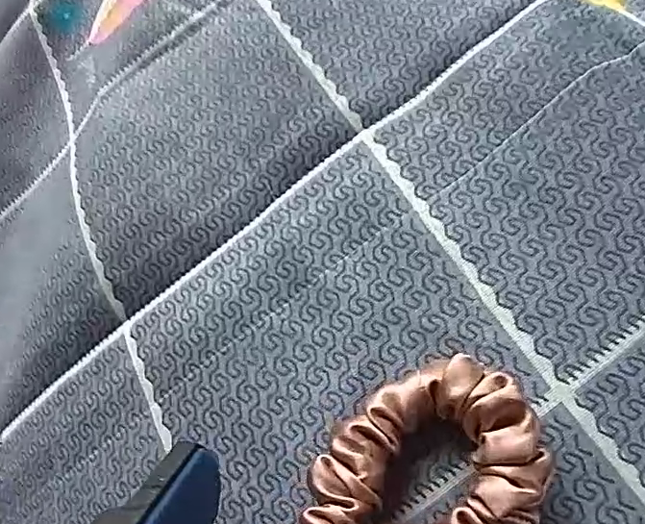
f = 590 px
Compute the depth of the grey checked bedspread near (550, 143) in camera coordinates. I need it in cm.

About 16.6 centimeters.

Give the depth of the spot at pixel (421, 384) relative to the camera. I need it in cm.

About 14.2 centimeters.

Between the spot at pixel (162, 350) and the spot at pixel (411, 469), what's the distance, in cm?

About 9.1 centimeters.

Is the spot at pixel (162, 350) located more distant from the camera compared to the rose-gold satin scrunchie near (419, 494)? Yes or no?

Yes.

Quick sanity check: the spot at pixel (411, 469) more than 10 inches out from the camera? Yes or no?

No.

